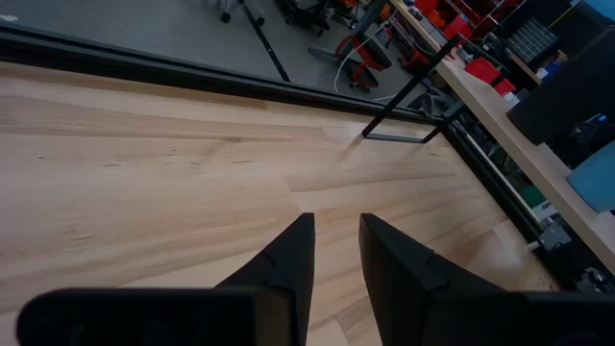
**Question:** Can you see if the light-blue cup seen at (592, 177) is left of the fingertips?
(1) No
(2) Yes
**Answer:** (1)

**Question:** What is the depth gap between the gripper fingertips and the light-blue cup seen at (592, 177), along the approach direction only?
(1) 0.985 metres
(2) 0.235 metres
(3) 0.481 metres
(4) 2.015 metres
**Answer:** (2)

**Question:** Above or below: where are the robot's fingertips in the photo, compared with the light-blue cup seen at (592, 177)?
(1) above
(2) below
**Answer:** (2)

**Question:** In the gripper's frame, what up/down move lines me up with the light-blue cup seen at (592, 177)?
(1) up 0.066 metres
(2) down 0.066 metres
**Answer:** (2)

